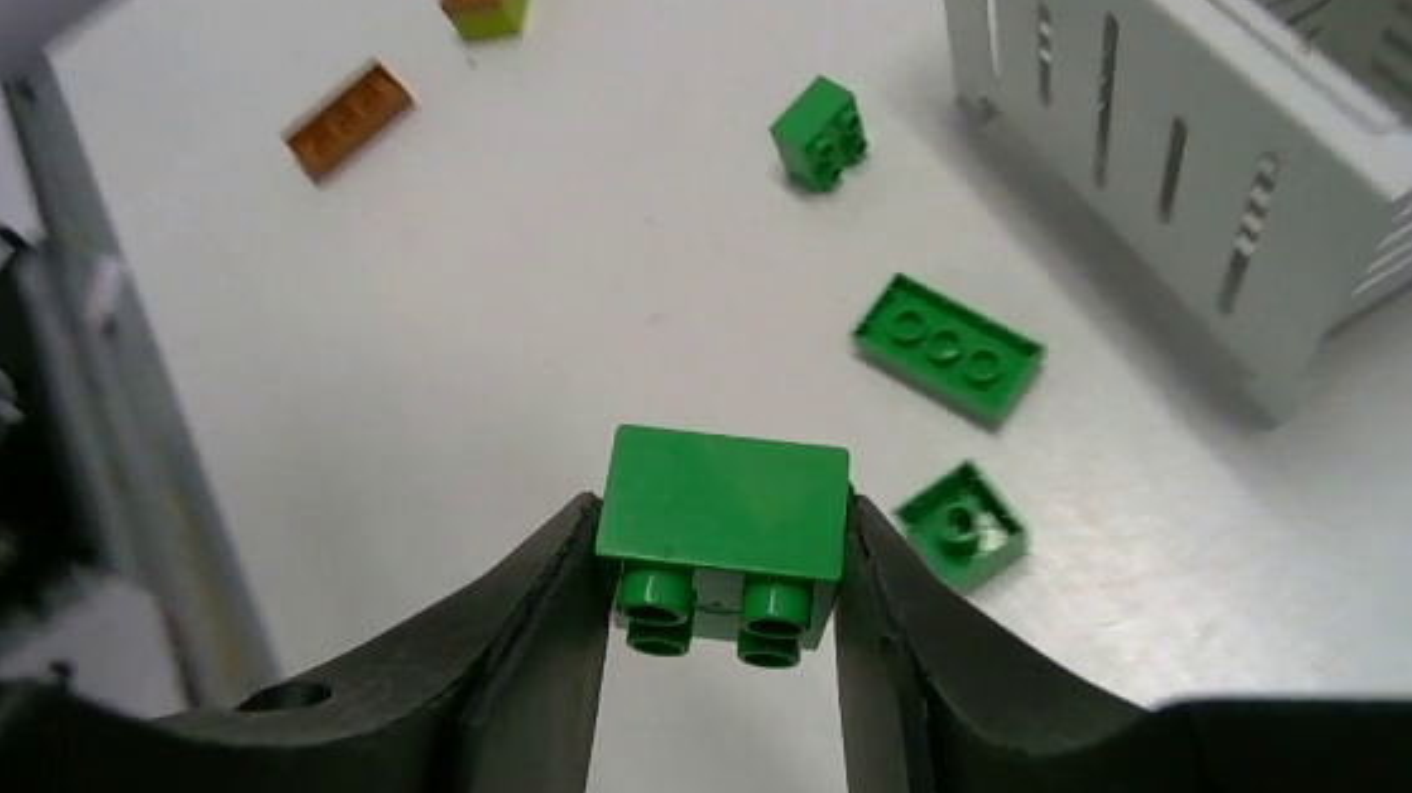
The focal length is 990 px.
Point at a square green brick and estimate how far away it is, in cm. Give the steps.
Pixel: (963, 531)
Edges: (929, 487), (997, 572)
Apparent span = √((997 − 929)² + (572 − 487)²) = 109 px
Actual span ≈ 3.5 cm
Depth = focal length × actual span ÷ apparent span = 990 × 3.5 ÷ 109 = 31.8 cm
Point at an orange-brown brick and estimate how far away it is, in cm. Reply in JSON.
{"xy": [481, 1], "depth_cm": 48.4}
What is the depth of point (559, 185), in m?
0.454
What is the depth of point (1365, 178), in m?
0.217
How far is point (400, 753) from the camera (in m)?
0.061
